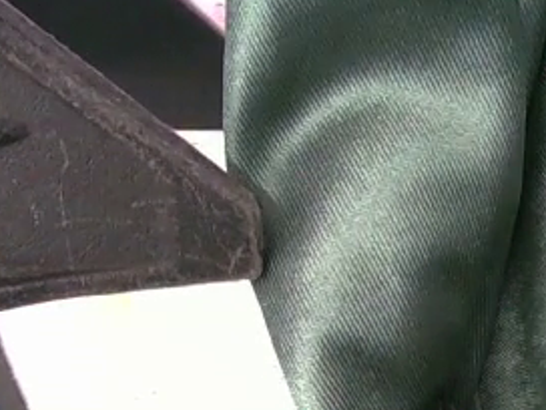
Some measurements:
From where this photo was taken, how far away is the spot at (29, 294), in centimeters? 11.0 cm
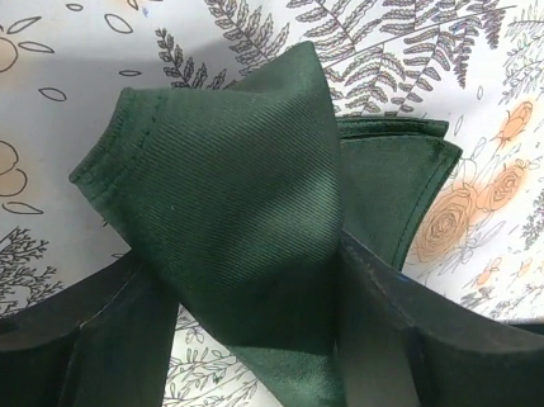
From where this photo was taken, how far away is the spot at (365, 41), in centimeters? 15.2 cm
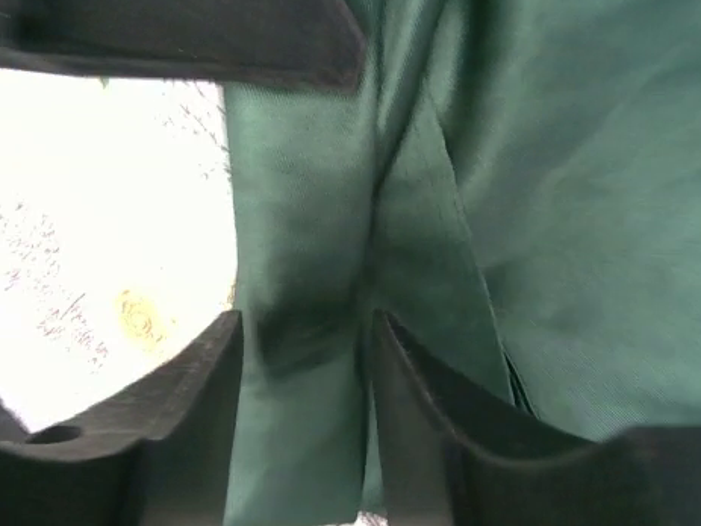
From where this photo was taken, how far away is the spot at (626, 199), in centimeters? 14.2 cm
